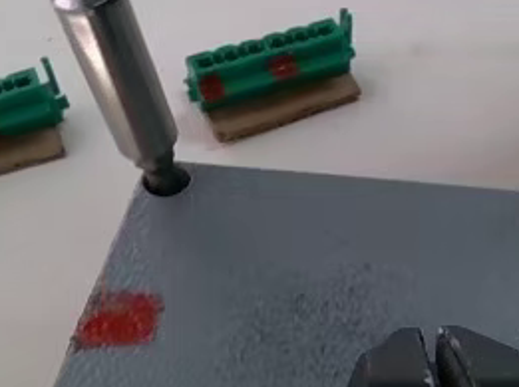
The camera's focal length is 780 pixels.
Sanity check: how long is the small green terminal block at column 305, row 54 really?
Approximately 45 mm.
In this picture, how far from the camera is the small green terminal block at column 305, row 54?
Around 209 mm.
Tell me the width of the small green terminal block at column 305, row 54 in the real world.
About 14 mm across.
